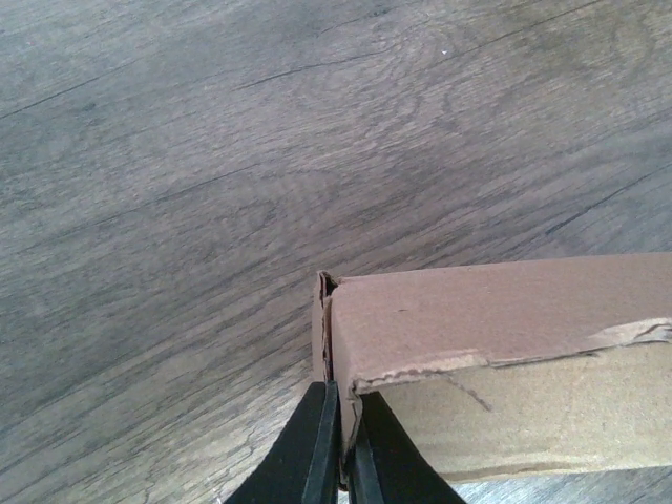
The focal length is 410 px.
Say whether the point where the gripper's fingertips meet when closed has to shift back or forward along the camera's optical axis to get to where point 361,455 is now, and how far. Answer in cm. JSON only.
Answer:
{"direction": "back", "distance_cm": 3.4}

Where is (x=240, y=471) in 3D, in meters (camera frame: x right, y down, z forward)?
(-0.042, 0.091, 0.173)

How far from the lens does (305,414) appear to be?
73 millimetres

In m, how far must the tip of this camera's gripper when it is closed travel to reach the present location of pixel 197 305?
0.12

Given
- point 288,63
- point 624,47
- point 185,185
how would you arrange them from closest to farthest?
point 185,185, point 288,63, point 624,47

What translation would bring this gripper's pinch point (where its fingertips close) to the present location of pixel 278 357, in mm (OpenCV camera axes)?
(-28, 11, 91)

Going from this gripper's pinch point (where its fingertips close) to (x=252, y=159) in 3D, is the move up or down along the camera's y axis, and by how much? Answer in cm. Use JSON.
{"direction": "up", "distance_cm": 8.4}

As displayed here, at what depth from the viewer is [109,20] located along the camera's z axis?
22.1cm

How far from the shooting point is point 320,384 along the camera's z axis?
8.7 cm

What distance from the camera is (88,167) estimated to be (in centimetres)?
20.0

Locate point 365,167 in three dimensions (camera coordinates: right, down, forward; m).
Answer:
(0.013, -0.045, 0.213)

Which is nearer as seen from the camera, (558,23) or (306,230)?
(306,230)

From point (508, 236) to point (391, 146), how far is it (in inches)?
3.02

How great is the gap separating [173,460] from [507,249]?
0.600 feet

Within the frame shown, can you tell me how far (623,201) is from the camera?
22.2 cm

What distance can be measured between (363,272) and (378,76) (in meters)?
0.11

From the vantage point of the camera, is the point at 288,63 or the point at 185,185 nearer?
the point at 185,185

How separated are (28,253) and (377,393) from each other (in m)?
0.19

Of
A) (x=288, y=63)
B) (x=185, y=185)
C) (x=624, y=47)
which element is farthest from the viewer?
(x=624, y=47)

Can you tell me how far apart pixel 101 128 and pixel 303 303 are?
135 mm

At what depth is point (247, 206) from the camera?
7.95 inches

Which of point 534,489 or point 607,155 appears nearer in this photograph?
point 534,489

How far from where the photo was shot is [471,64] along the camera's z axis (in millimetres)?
235

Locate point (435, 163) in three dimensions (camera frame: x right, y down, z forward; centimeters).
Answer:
(5.0, -4.9, 21.7)

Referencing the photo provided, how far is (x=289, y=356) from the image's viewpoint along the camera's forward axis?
0.611 ft

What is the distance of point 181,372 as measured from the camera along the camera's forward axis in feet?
0.59

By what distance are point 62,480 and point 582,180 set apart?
0.935 ft
